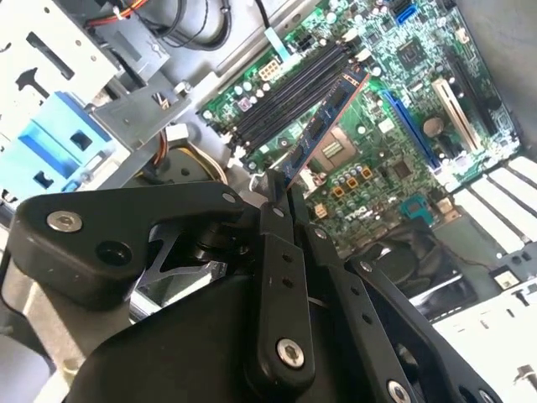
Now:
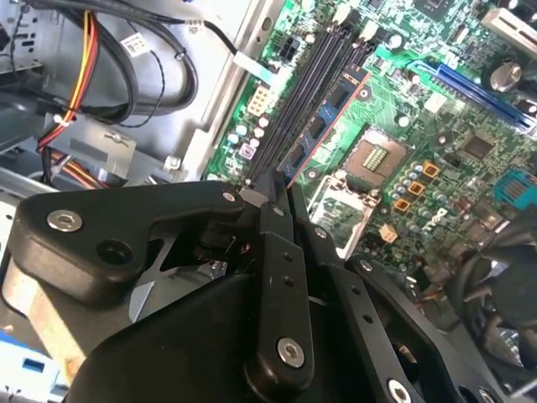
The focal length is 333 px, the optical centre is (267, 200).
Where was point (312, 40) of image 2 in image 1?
[323, 44]
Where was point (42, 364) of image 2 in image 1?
[47, 183]
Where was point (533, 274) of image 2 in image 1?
[403, 257]
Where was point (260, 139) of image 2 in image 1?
[258, 99]
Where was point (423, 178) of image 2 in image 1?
[359, 177]
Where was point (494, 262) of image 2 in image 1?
[384, 249]
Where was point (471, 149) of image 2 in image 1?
[397, 168]
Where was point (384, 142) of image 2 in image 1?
[343, 139]
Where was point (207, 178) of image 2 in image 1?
[203, 114]
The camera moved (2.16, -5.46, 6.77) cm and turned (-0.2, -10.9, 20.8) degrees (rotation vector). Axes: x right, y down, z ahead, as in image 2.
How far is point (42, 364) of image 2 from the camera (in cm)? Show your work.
Match in image 1: (47, 183)
Lens distortion: small
With the camera's turn undone = (47, 183) rotated by (0.2, 10.9, -20.8) degrees = (135, 244)
Parallax in y = 244 - 364 = -120 px
Pixels from centre = 244 - 200 = 44 px
Depth = (focal length · move down - pixels from centre · move ahead) / parallax = (333 · (-5.46) - 44 · 6.77) / (-120) = (-1818.18 - 297.88) / (-120) = -2116.06 / (-120) = 17.6 cm
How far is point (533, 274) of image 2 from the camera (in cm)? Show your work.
Match in image 1: (403, 257)
Lens distortion: small
With the camera's turn undone = (403, 257) rotated by (0.2, 10.9, -20.8) degrees = (496, 192)
Parallax in y = 192 - 274 = -82 px
Pixels from centre = 192 - 200 = -8 px
Depth = (focal length · move down - pixels from centre · move ahead) / parallax = (333 · (-5.46) - (-8) · 6.77) / (-82) = (-1818.18 - (-54.16)) / (-82) = -1764.02 / (-82) = 21.5 cm
